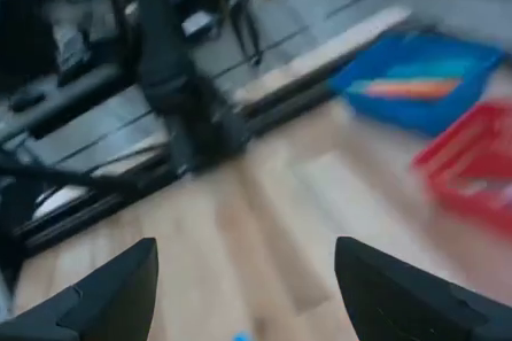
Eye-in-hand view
**Question:** How far is the basket at (427, 116) displaced sideways from the gripper fingers in cm?
**Answer:** Right by 22.6 centimetres

**Question:** How deep is the basket at (427, 116) relative to the fingertips, in the gripper's pointing direction in cm?
**Answer:** 30.7 centimetres

